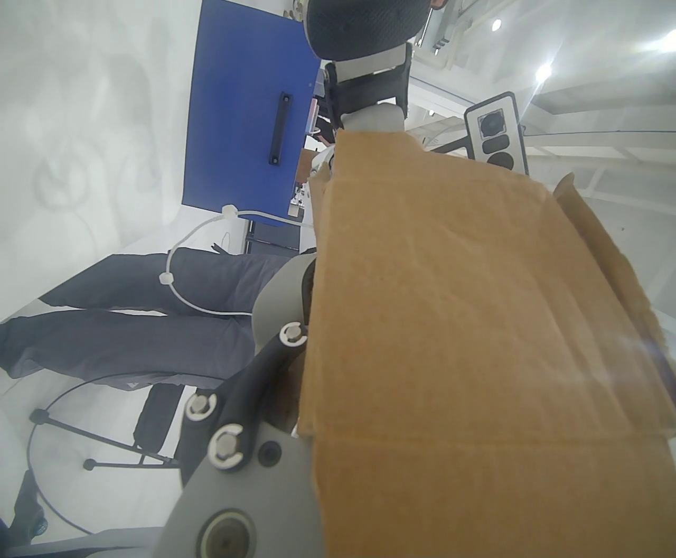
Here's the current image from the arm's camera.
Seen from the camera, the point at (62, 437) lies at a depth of 102 centimetres.
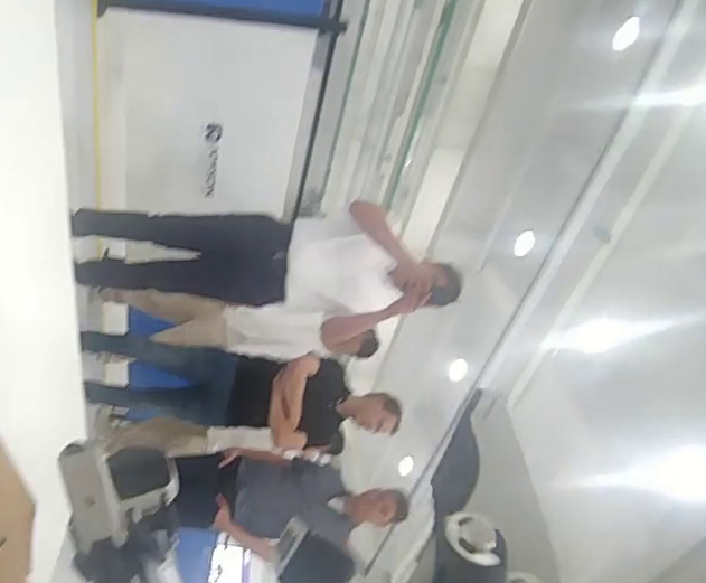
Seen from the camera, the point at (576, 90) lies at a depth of 454 centimetres.
